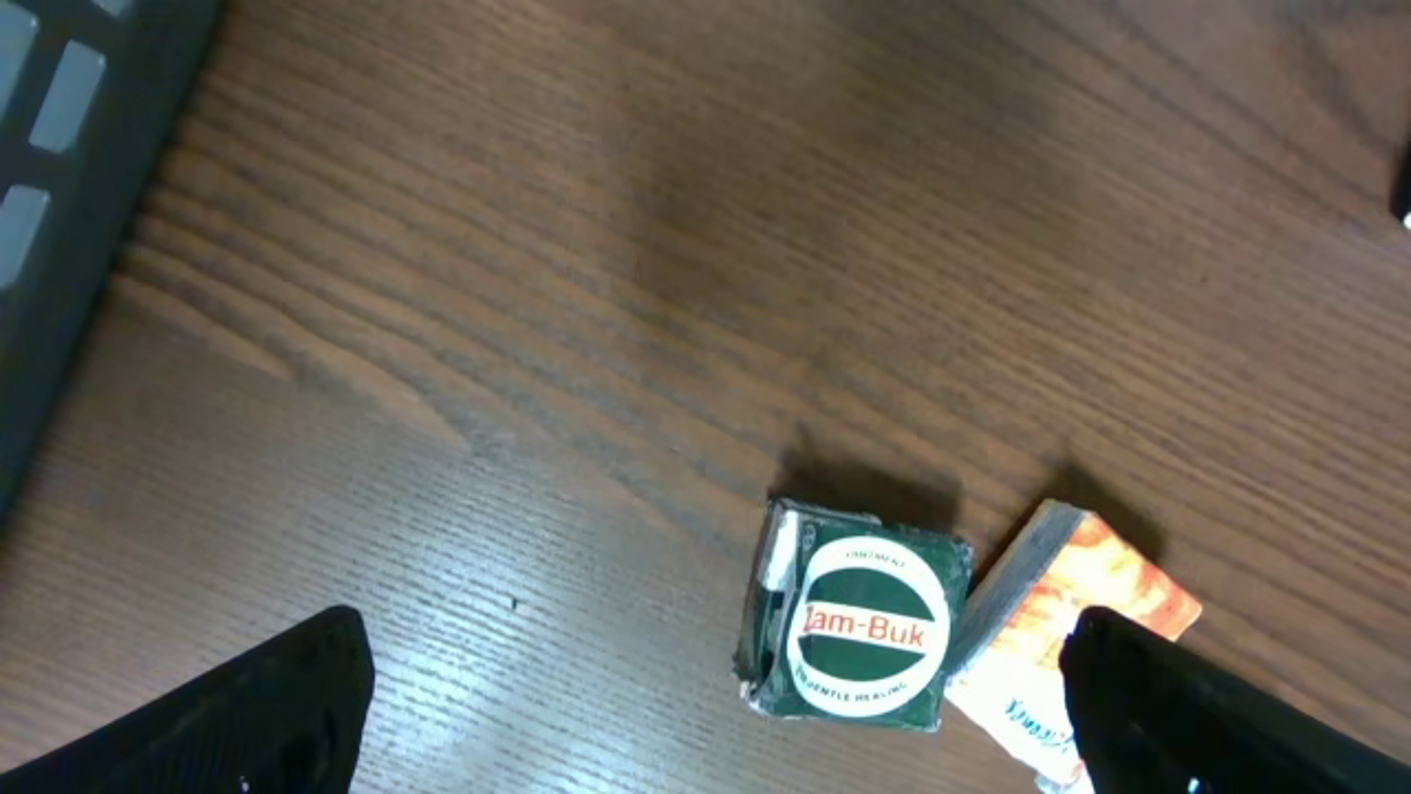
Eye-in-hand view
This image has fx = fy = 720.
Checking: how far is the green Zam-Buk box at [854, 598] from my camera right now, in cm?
Looks like 21 cm.

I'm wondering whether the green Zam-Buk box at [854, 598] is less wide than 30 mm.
no

